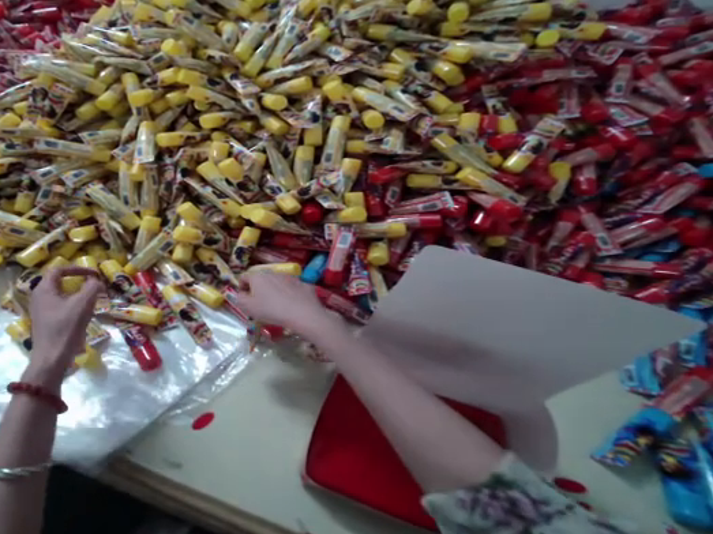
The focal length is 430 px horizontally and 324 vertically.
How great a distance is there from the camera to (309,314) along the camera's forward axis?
407 mm

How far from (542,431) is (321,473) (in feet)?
0.718

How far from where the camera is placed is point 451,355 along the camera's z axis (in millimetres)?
449

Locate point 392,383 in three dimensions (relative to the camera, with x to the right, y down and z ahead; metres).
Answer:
(0.020, 0.116, 0.376)

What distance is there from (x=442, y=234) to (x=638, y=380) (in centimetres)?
31.7

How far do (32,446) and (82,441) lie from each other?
0.121 m

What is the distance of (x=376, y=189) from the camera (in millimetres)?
665

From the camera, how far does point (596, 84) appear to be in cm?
80.3

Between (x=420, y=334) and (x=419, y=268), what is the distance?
9.6cm

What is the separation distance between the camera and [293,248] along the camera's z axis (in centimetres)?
63.1

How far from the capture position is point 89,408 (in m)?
0.435

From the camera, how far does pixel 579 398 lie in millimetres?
662

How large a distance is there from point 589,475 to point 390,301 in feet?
1.158

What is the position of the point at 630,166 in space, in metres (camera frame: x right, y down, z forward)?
(0.406, -0.218, 0.813)

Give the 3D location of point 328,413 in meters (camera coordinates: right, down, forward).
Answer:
(-0.034, 0.188, 0.464)

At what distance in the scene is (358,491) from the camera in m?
0.445

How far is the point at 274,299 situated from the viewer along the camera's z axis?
1.390ft
